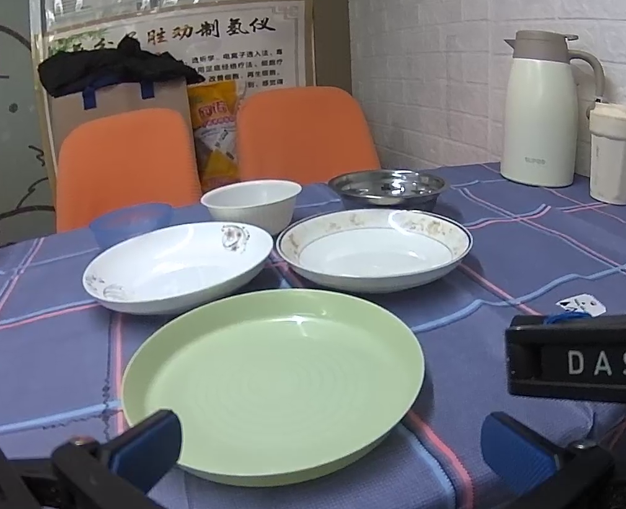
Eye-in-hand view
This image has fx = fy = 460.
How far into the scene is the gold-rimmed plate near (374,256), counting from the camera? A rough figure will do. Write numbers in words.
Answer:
Forty-four centimetres.
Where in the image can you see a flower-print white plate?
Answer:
(178,274)
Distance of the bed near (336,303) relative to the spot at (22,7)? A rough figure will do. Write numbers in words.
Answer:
Can't see any bed.
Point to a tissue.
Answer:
No tissue in this image.
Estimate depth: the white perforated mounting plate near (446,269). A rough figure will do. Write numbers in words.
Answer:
Not in view.
